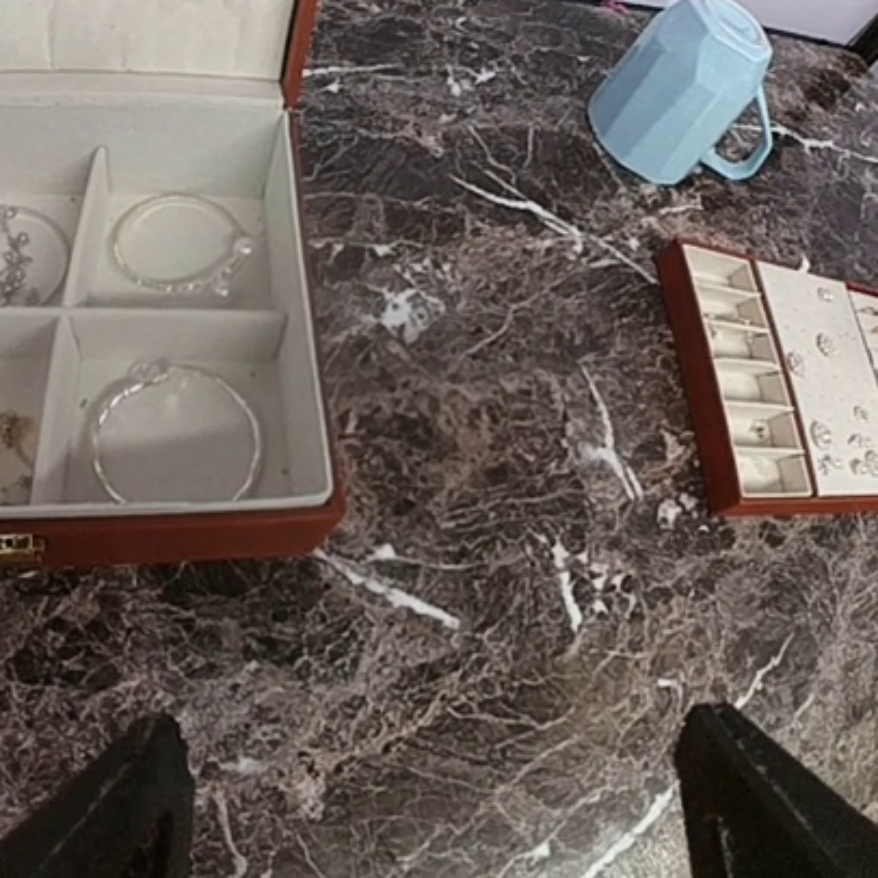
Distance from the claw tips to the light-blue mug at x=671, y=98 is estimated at 40 centimetres.
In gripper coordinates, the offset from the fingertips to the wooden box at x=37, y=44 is 16 centimetres left, 10 centimetres up and 22 centimetres forward.
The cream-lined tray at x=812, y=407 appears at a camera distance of 38 centimetres.
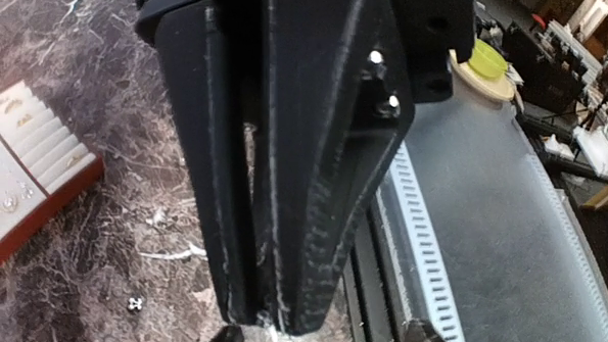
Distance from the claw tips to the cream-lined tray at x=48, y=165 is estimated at 28 centimetres.
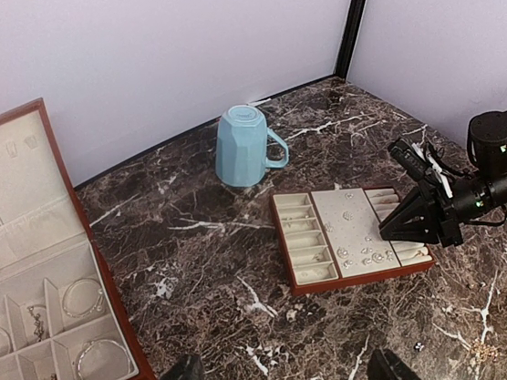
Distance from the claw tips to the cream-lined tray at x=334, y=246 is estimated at 32 centimetres.
